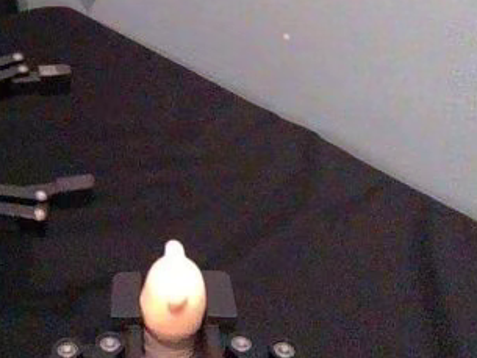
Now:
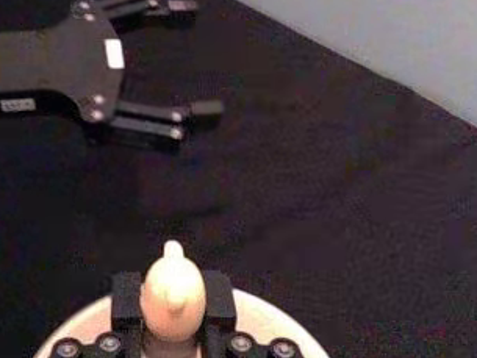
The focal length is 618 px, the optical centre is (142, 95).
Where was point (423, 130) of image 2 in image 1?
[327, 177]
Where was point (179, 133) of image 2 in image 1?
[42, 214]
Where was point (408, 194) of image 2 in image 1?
[312, 249]
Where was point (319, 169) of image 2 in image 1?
[222, 227]
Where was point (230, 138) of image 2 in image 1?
[132, 198]
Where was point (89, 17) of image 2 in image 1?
out of view
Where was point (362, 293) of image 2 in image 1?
out of view
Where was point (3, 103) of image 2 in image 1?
out of view
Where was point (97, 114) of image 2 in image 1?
out of view
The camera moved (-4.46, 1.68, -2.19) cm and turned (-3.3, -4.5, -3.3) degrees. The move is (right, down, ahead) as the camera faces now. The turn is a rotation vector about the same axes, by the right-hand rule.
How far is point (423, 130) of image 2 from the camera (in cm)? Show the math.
Same point in image 1: (327, 177)
Lens distortion: small
With the camera's turn undone = (327, 177) rotated by (3.3, 4.5, 3.3) degrees = (376, 155)
Parallax in x = 376 - 423 = -47 px
Pixels from centre = 376 - 142 = 234 px
Depth = (focal length · move right - pixels from centre · move ahead) / parallax = (618 · (-4.46) - 234 · (-2.19)) / (-47) = (-2756.28 - (-512.46)) / (-47) = -2243.82 / (-47) = 47.7 cm
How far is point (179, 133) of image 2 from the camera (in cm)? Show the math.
Same point in image 1: (42, 214)
Lens distortion: small
With the camera's turn undone = (42, 214) rotated by (3.3, 4.5, 3.3) degrees = (86, 172)
Parallax in x = 86 - 179 = -93 px
Pixels from centre = 86 - 142 = -56 px
Depth = (focal length · move right - pixels from centre · move ahead) / parallax = (618 · (-4.46) - (-56) · (-2.19)) / (-93) = (-2756.28 - 122.64) / (-93) = -2878.92 / (-93) = 31.0 cm
